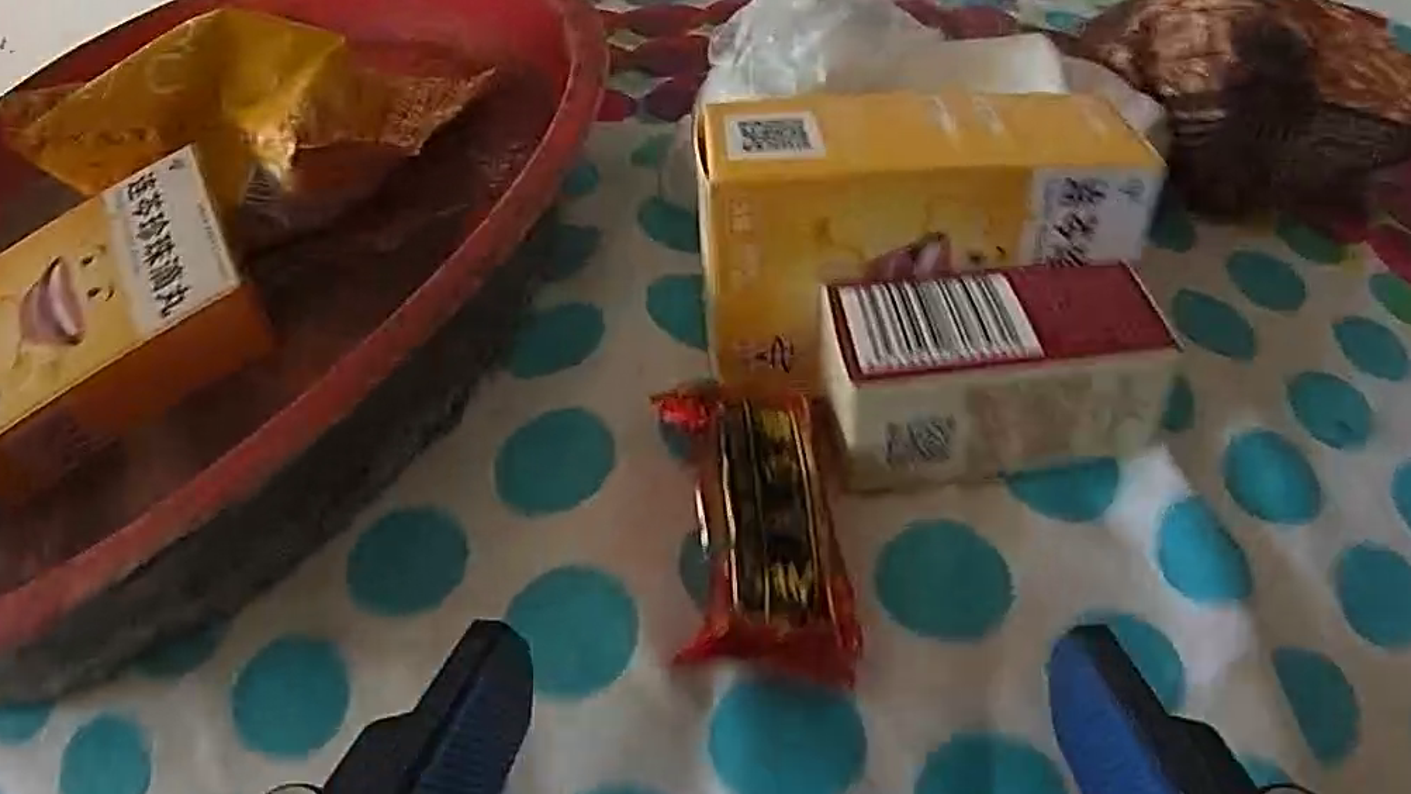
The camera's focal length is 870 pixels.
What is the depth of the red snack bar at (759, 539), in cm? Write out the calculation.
Actual span ≈ 4.6 cm
Endpoints: (747, 395), (771, 666)
Span in pixels = √((771 − 747)² + (666 − 395)²) = 272 px
Distance = focal length × actual span ÷ span in pixels = 870 × 4.6 ÷ 272 = 14.7 cm
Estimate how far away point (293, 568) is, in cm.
14.4
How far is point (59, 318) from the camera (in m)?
0.143
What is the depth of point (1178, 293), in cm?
20.0
